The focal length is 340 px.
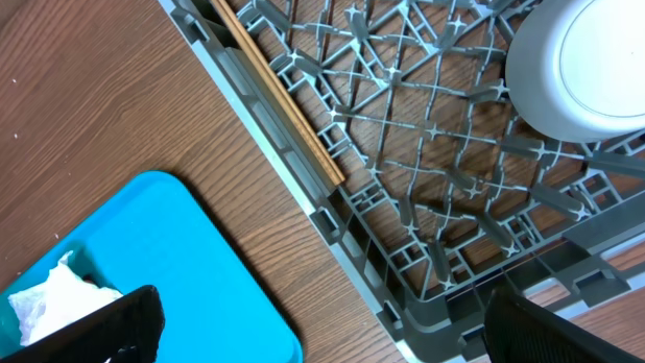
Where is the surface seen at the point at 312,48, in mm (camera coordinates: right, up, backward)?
(-10, 131, -332)

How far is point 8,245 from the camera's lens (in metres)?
0.472

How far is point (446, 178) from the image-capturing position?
331mm

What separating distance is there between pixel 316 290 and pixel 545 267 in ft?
0.751

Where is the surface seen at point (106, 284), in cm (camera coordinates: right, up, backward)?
(-28.5, -13.6, -44.4)

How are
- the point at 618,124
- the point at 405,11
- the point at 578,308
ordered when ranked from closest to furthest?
the point at 618,124 → the point at 578,308 → the point at 405,11

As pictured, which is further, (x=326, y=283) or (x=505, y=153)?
(x=326, y=283)

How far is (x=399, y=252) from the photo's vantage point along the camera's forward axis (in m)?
0.353

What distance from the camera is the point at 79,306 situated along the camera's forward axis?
0.428 metres

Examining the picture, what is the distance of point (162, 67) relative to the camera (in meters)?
0.375

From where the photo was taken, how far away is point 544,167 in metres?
0.311

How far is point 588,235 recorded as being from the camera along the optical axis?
29.7 centimetres

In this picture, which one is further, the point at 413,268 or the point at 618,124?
the point at 413,268

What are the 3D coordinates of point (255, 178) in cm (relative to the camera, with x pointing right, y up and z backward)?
(-7.5, 0.3, -37.8)

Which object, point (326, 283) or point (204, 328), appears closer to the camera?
point (326, 283)

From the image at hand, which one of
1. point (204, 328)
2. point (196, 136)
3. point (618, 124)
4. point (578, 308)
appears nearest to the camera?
point (618, 124)

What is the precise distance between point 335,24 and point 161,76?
20.3 cm

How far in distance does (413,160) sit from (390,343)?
0.211 metres

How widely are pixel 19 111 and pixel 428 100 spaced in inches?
19.50

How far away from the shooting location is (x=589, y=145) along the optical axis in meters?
0.302

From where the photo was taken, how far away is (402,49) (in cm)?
31.6

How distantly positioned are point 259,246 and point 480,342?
0.242 meters

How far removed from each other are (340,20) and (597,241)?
0.986ft
